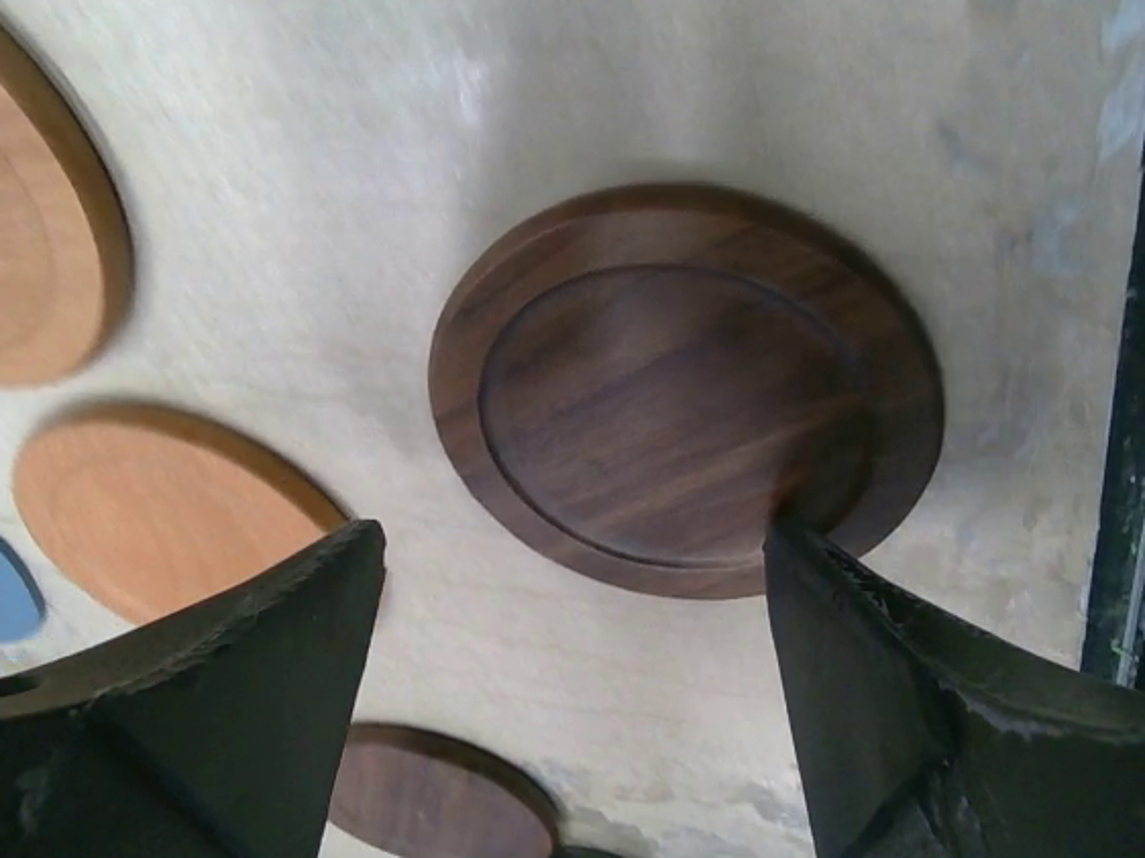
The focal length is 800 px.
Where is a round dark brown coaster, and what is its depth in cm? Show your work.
Pixel: (669, 363)
Endpoints: (430, 392), (940, 392)
Span in pixels = 940 - 430 = 510 px
Physical span: about 8.6 cm
Distance = focal length * physical span / span in pixels = 800 * 8.6 / 510 = 13.5 cm
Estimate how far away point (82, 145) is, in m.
0.13
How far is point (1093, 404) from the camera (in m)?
0.13
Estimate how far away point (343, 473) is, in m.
0.17
